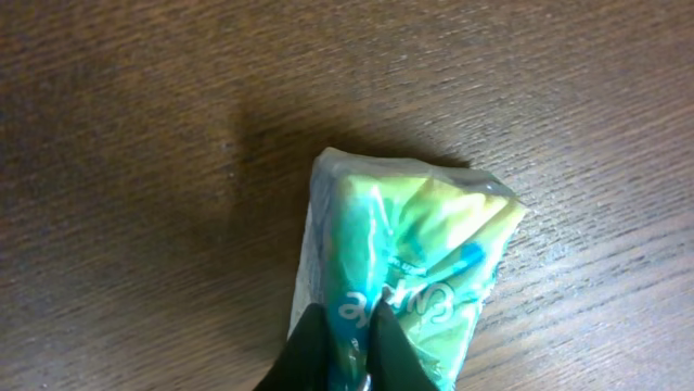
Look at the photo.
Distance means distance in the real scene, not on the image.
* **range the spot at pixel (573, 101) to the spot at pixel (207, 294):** 12 centimeters.
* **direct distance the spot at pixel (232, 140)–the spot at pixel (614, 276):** 14 centimeters.
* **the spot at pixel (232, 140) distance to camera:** 9 centimeters.
